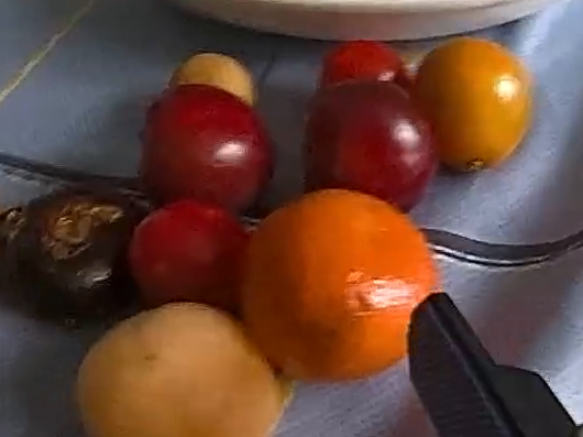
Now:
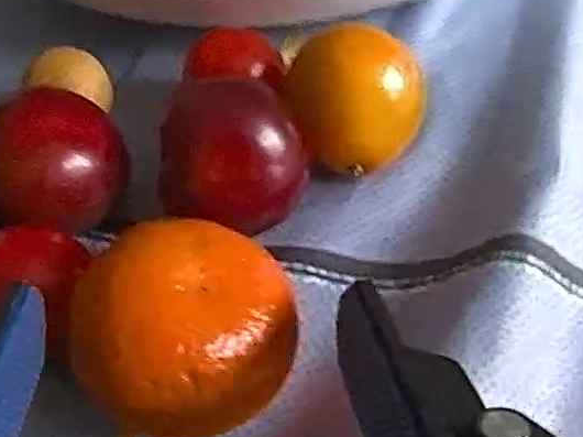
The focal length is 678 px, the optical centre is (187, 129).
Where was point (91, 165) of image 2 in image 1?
[243, 153]
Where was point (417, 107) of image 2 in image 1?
[525, 112]
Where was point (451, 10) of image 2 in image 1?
[547, 29]
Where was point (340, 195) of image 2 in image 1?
[461, 186]
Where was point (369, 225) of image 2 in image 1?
[486, 211]
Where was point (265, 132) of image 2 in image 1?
[401, 127]
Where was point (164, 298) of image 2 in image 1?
[337, 256]
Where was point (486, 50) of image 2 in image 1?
[579, 65]
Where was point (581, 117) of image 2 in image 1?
out of view
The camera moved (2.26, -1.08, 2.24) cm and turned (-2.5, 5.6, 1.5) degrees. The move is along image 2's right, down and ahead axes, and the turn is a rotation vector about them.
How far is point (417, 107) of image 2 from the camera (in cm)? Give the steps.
Same point in image 1: (525, 112)
Lens distortion: too large to triangulate
Estimated depth ≈ 16.9 cm
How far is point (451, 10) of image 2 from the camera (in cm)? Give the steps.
Same point in image 1: (547, 29)
Lens distortion: too large to triangulate
Estimated depth ≈ 22.7 cm
